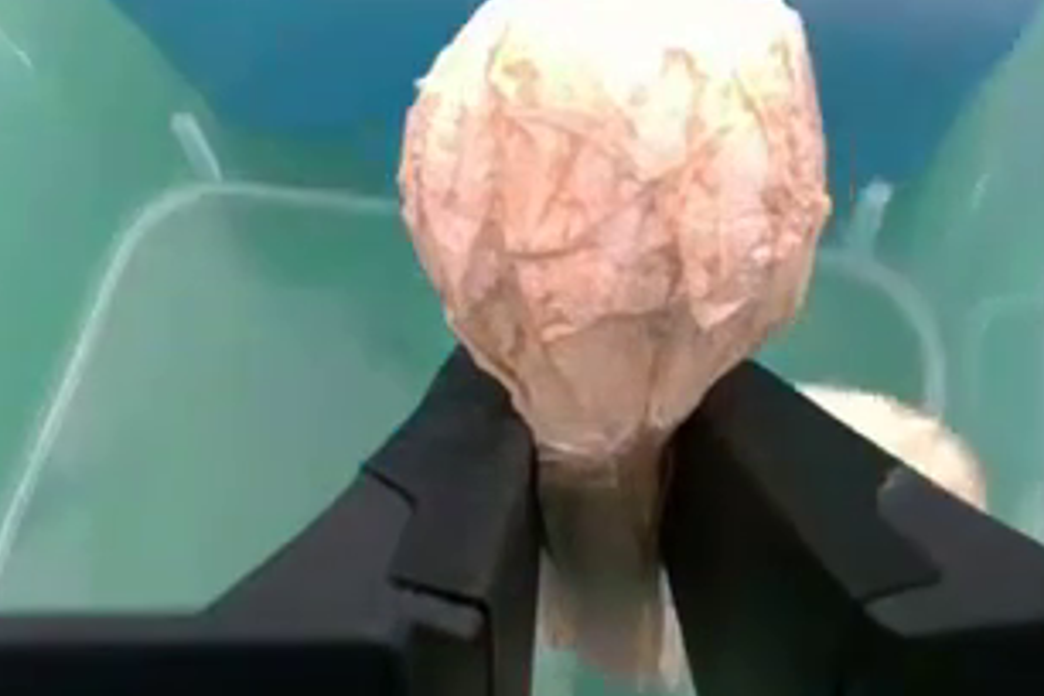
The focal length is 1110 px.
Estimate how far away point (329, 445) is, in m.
0.225
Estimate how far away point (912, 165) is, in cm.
21.5
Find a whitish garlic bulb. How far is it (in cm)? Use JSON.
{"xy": [615, 199], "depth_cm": 8.1}
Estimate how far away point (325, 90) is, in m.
0.244
